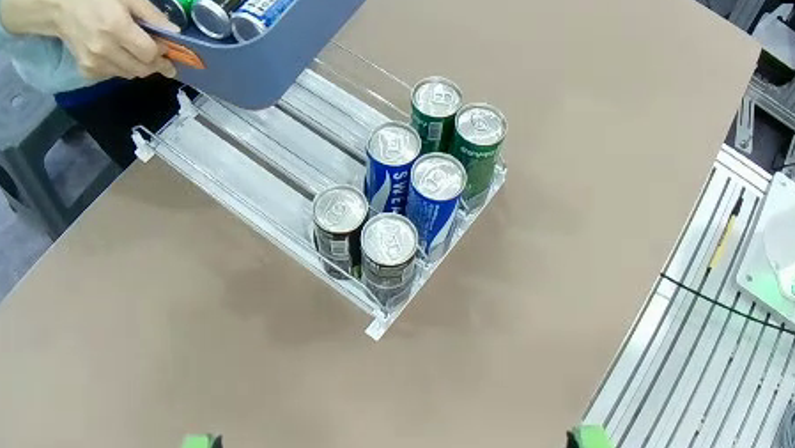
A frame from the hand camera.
> Suppose the grey stool at pixel (15, 123) got nudged directly away from the blue lettered can at pixel (436, 176). Would it move to the left or right in the image?
Left
> Taking x to grow rightward, would the offset dx = x_object - x_centre for the grey stool at pixel (15, 123) be positive or negative?
Negative
